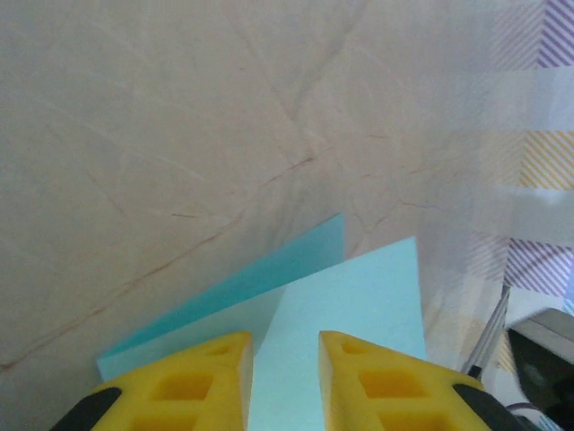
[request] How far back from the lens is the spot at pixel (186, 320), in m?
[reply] about 0.09 m
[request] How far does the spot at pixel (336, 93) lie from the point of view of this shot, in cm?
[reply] about 13 cm
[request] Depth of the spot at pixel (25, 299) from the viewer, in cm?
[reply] about 6 cm
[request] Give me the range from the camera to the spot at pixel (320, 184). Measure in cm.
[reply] about 13 cm
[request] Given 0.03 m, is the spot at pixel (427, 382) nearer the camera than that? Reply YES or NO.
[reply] NO
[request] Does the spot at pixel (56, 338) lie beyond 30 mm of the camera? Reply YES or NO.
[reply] YES
